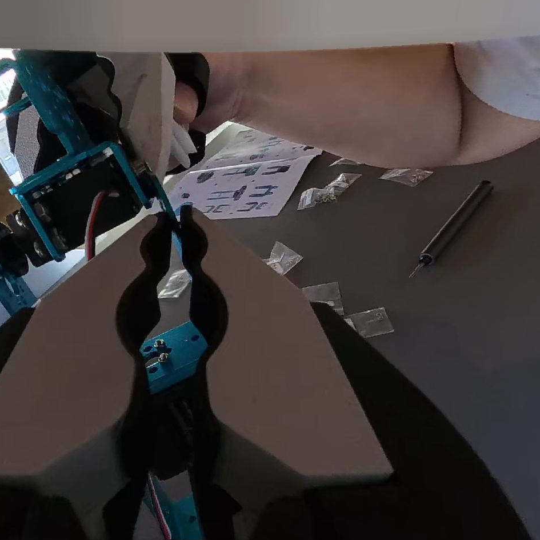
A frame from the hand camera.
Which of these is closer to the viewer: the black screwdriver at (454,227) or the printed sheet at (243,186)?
The black screwdriver is nearer.
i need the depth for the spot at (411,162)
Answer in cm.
Looks like 38.6 cm.
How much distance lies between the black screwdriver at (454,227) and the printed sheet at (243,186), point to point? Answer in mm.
Estimated: 404 mm.
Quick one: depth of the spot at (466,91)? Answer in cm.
It's 35.8 cm away.
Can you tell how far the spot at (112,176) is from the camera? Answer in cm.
I'd say 13.8 cm.
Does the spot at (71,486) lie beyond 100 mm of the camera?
no
